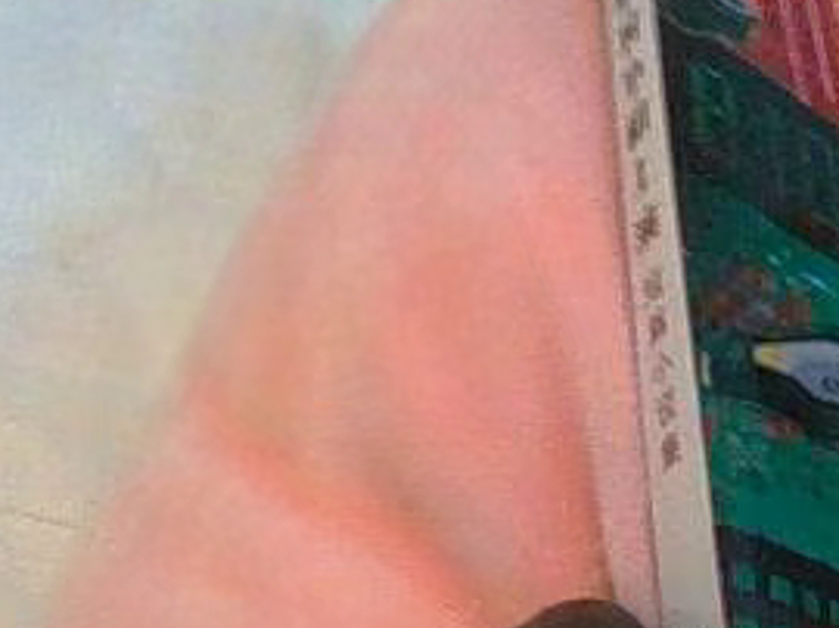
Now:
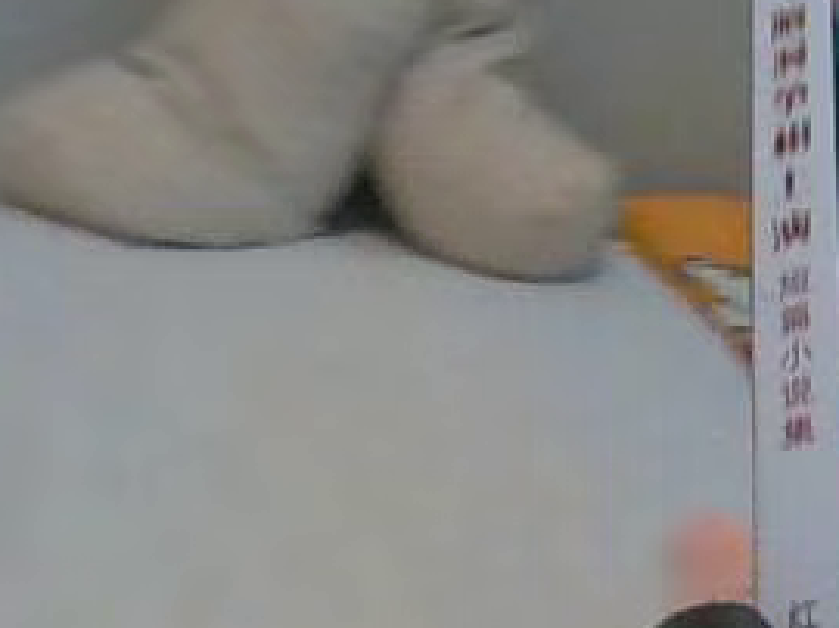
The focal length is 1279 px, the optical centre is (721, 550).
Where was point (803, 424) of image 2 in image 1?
moved
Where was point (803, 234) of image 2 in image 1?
moved
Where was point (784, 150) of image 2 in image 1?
moved
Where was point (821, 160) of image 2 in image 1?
moved
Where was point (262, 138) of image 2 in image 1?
out of view
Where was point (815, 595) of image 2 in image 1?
moved
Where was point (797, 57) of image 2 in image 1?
moved
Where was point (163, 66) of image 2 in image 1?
out of view
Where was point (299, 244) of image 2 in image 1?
out of view
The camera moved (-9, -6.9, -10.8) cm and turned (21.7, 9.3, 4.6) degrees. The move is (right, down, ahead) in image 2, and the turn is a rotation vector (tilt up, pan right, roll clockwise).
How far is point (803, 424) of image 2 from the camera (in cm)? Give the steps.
In image 1: it moved, so can't triangulate
Depth by eye ≈ 10.5 cm
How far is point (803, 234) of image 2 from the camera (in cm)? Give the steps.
In image 1: it moved, so can't triangulate
Depth by eye ≈ 11.3 cm
